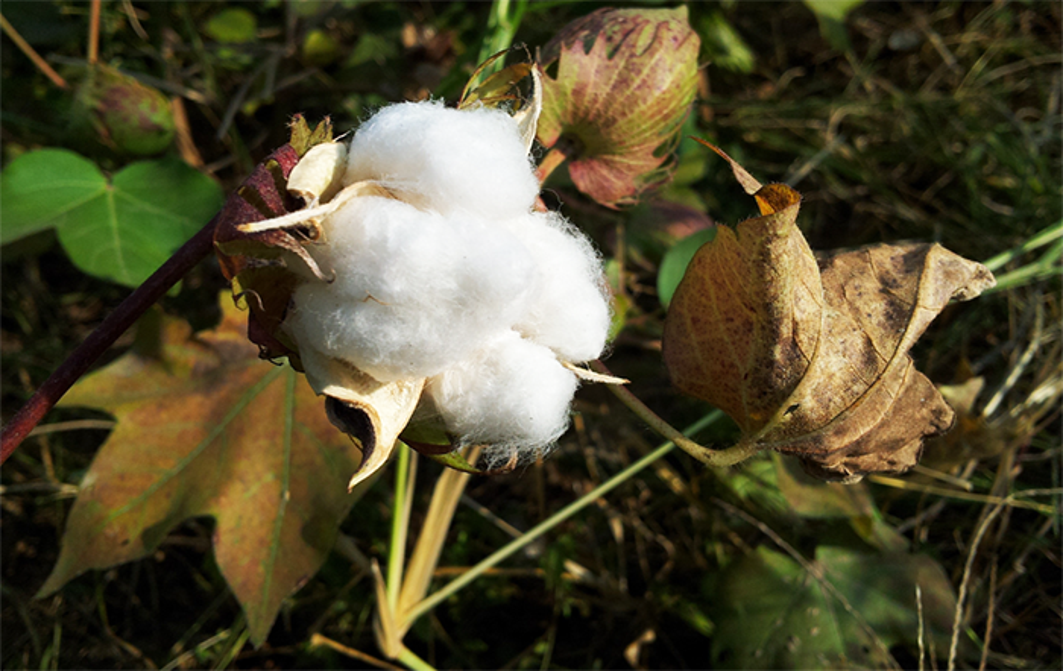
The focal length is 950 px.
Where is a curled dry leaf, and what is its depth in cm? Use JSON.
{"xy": [816, 339], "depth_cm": 19.0}
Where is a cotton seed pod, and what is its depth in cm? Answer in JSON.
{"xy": [419, 281], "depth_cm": 16.1}
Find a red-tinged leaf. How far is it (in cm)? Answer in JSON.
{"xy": [210, 465], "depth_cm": 25.6}
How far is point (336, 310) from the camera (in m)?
0.163
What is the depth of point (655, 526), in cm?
33.4
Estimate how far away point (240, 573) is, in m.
0.238
